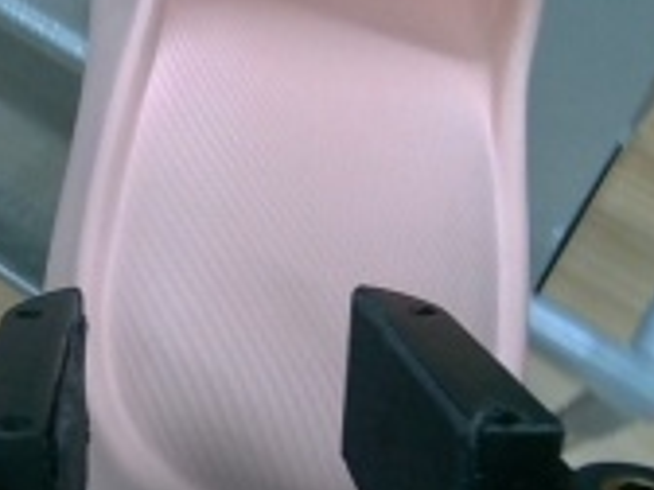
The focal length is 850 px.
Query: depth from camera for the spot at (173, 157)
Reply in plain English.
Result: The depth is 17.2 cm.
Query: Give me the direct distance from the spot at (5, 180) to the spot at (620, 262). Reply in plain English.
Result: Estimated: 30.2 cm.
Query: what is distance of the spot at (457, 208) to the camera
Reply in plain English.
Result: Estimated at 18.4 cm.
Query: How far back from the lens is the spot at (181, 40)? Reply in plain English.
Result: 18.9 cm.
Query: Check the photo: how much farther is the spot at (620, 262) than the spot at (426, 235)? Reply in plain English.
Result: It's 26.9 cm farther away.
